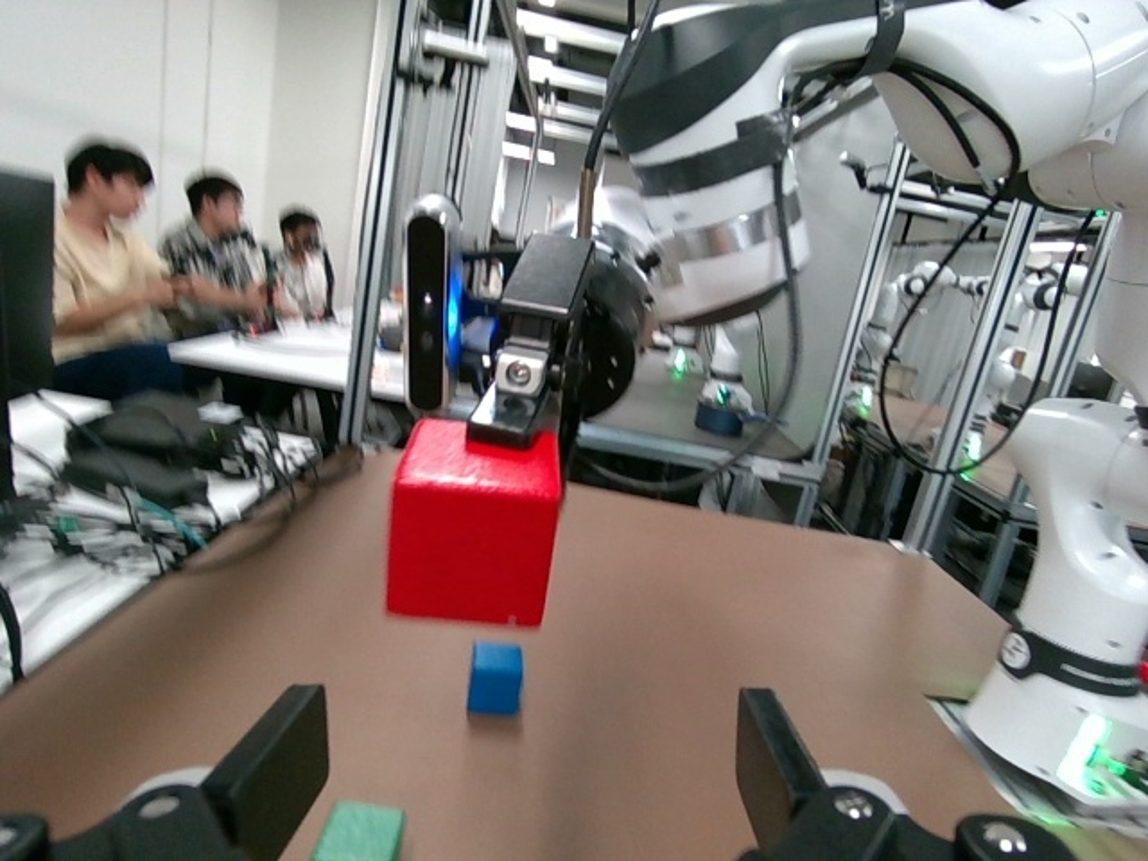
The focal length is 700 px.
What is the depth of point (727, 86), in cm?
40.0
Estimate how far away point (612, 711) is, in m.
0.732
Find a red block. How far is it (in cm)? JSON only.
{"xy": [476, 506], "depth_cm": 30.7}
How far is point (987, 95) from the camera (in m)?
0.431
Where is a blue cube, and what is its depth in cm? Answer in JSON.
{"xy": [495, 662], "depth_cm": 69.6}
